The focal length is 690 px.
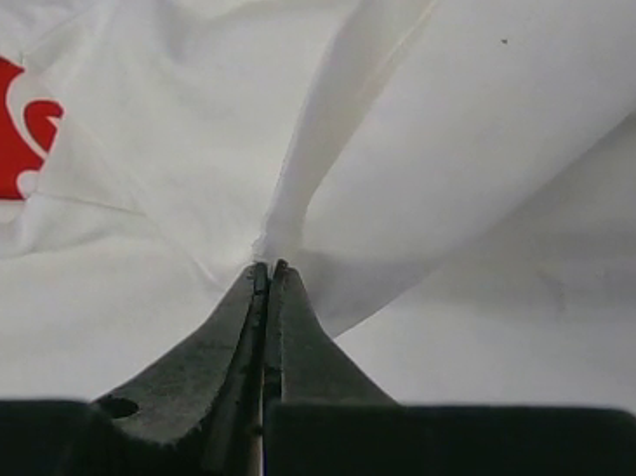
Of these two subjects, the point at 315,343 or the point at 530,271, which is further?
the point at 530,271

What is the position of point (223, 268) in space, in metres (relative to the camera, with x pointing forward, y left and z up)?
(0.211, 0.029, -0.009)

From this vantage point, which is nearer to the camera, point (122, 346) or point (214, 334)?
point (214, 334)

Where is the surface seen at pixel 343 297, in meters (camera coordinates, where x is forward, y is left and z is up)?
(0.183, -0.007, -0.016)

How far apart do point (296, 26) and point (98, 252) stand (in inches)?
3.87

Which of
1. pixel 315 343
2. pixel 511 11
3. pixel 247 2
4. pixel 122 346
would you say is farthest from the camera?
pixel 122 346

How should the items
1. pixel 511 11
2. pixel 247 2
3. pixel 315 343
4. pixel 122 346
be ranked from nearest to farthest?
pixel 315 343, pixel 511 11, pixel 247 2, pixel 122 346

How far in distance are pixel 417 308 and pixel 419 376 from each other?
22 millimetres

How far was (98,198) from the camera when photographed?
8.59 inches

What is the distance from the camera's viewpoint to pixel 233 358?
0.094 meters

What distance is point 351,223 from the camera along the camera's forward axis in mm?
180

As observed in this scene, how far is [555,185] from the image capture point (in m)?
0.192

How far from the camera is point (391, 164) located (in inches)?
6.98

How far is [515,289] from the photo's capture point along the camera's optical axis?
7.97 inches

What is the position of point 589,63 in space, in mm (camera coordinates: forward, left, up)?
(162, -65, 42)

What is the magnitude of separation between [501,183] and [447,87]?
1.11 inches

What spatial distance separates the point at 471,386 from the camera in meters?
0.213

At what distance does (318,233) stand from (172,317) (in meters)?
0.071

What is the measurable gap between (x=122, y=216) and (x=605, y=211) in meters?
0.145

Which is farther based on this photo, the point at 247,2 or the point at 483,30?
the point at 247,2

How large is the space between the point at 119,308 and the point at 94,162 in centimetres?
5.0

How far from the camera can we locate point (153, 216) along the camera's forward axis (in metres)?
0.214

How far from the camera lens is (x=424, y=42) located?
0.171 m
